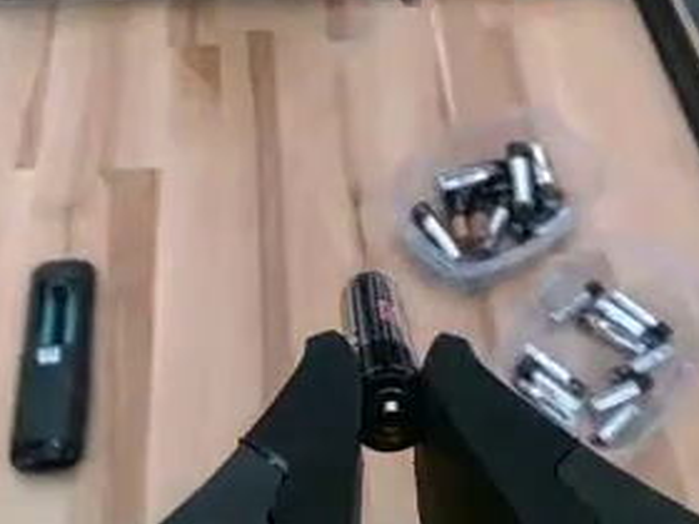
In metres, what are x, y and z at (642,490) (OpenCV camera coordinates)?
(0.024, 0.019, 0.068)

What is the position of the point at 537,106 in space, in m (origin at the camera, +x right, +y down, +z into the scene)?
(0.148, -0.124, 0.644)

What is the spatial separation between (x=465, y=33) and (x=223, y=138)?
0.233 m

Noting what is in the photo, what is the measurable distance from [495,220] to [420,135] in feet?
0.335

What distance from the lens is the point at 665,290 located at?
557mm

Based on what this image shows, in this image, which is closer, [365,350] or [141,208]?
[365,350]

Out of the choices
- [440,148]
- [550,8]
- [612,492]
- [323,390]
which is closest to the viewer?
[612,492]

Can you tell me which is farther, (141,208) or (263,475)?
(141,208)

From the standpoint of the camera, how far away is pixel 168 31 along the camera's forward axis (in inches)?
26.07

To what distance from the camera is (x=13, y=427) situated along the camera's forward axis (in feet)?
1.505

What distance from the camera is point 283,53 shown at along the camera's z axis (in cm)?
65.6

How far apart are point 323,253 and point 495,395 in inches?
18.43

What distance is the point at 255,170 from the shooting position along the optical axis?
0.587m

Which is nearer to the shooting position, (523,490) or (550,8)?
(523,490)

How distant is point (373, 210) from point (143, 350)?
0.186 m

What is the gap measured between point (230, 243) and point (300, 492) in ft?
1.620

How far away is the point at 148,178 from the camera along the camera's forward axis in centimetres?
57.8

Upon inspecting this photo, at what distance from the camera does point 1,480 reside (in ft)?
1.490

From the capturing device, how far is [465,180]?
57.7 centimetres

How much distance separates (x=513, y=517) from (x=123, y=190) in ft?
1.771

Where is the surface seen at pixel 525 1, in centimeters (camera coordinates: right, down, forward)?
(15.5, -23.1, 71.6)

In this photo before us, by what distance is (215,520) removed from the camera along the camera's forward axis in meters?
0.061

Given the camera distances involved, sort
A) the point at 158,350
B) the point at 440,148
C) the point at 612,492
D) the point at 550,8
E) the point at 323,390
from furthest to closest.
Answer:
the point at 550,8 → the point at 440,148 → the point at 158,350 → the point at 323,390 → the point at 612,492
